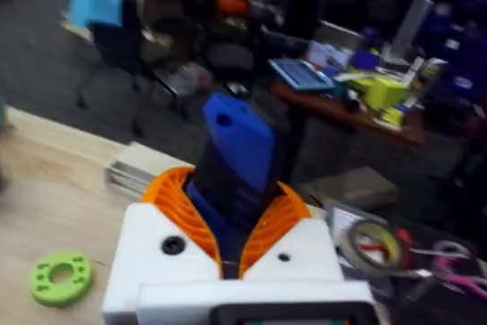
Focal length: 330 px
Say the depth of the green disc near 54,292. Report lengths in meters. 0.489 m.
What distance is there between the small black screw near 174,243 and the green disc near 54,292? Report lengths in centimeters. 44.5 cm.
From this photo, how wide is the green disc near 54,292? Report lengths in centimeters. 8.7 cm.
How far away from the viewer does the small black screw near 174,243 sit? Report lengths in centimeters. 14.6 cm.
